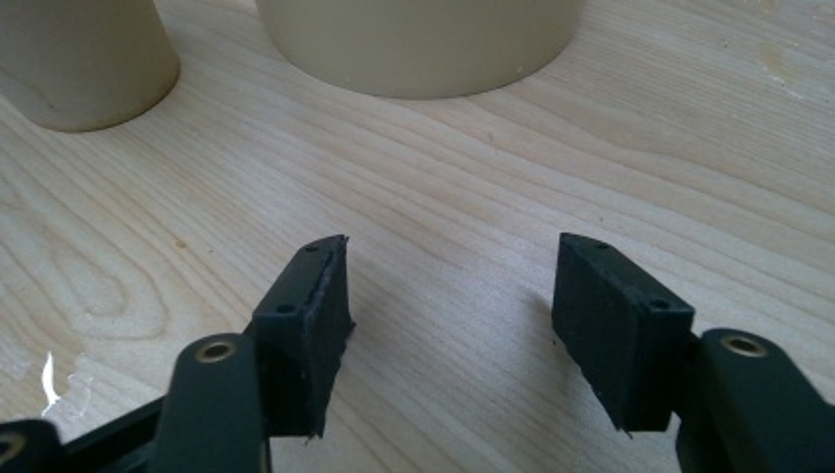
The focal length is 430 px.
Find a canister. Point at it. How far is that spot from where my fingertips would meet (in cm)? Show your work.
Where the fingertips would meet: pixel (450, 261), depth ≈ 11.2 cm
Canister: pixel (424, 44), depth ≈ 13.3 cm
Ahead = object depth − fingertip depth = 13.3 − 11.2 = 2.1 cm
Right of the fingertips ≈ -0.6 cm
Down from the fingertips ≈ -6.6 cm
Distance = √(ahead² + right² + down²) = √(2.1² + (-0.6)² + (-6.6)²) = 7.0 cm
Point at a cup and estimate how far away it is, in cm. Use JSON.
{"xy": [79, 60], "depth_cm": 12.4}
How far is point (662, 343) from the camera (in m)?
0.065
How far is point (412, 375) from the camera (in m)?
0.101
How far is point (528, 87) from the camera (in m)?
0.153
